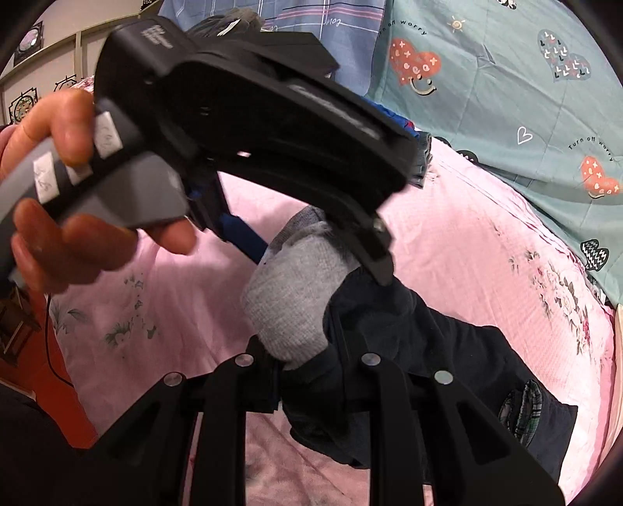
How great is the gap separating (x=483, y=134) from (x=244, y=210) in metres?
0.570

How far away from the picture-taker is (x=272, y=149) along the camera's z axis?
2.95 inches

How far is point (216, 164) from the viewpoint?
3.69 inches

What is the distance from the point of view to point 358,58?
1.530 feet

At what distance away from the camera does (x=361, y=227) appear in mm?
86

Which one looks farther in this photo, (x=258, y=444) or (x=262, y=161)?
(x=258, y=444)

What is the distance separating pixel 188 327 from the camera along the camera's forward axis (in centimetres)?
18.4

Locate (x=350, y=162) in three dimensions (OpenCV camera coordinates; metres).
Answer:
(0.012, -0.026, 0.064)

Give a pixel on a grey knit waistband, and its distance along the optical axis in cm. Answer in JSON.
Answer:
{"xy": [290, 304], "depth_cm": 9.0}

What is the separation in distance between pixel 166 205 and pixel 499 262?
0.427 m

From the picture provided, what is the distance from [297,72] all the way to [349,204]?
0.047 meters

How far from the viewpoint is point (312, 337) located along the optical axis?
8.7 centimetres

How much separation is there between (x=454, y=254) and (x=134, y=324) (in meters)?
0.389

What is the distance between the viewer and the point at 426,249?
292 millimetres

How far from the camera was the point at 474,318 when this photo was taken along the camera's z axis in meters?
0.231

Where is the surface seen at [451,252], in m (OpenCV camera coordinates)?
(0.201, -0.003, 0.297)

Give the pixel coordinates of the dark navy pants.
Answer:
(447, 350)

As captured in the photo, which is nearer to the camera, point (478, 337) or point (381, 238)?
point (381, 238)

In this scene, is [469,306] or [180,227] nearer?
[180,227]
